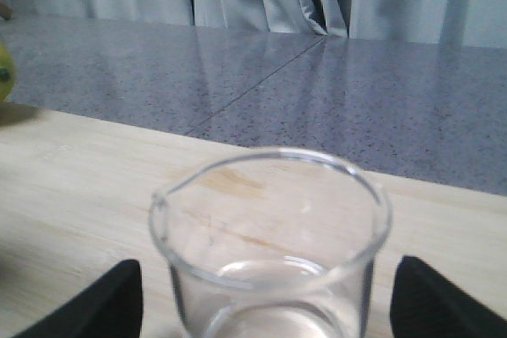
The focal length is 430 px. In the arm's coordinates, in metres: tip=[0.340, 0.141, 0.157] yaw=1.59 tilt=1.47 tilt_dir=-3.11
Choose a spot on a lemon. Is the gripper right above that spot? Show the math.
Lemon: pixel (2, 69)
Spot straight below the gripper: (279, 315)
Gap right in the picture ≈ -0.167 m
Gap up in the picture ≈ 0.182 m
Picture right, in the arm's axes = (cos(yaw), sin(yaw)) = (cos(1.59), sin(1.59)) = (-0.019, 1.000)
Picture up, in the arm's axes = (-sin(yaw), cos(yaw)) = (-1.000, -0.019)
Move = gap right * picture right + gap up * picture up = -0.167 * (-0.019, 1.000) + 0.182 * (-1.000, -0.019) = (-0.179, -0.170) m
New position = tip + move = (0.340, 0.141) + (-0.179, -0.170) = (0.161, -0.029) m
Distance to move = sqrt((-0.179)^2 + (-0.170)^2) = 0.247 m
Lined up (within 0.02 m)? 0.247 >= 0.02, so no
